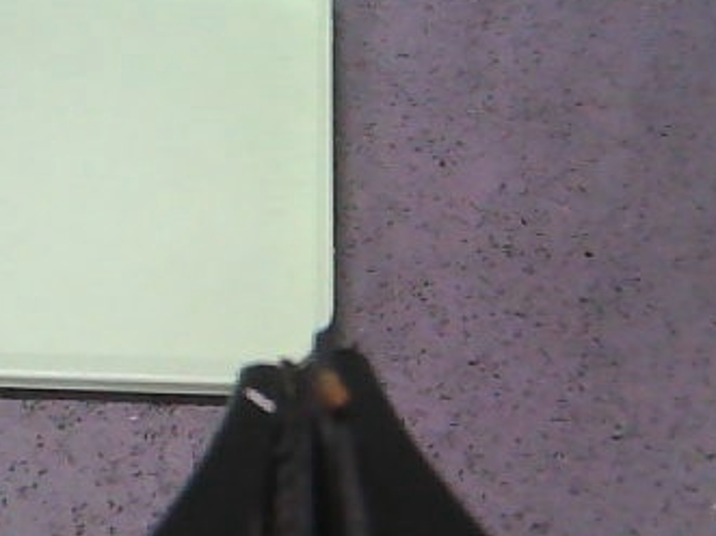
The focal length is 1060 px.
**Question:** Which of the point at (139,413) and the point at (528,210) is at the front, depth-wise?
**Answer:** It's the point at (139,413).

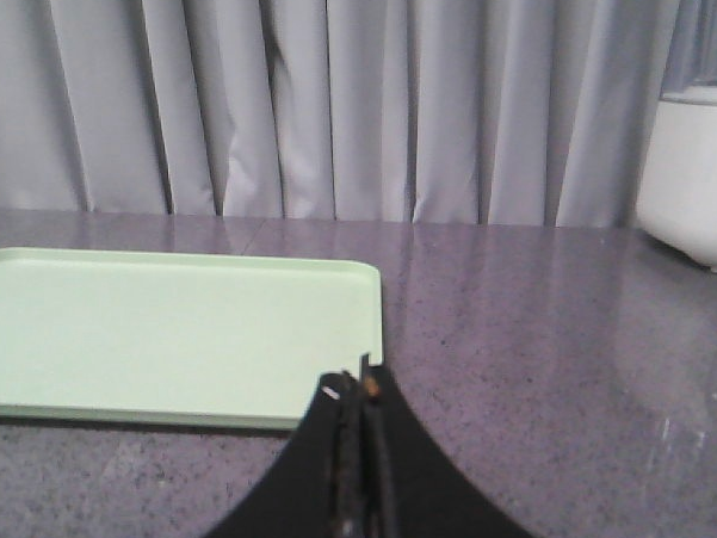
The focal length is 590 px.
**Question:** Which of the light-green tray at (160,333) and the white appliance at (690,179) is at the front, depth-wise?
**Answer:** It's the light-green tray.

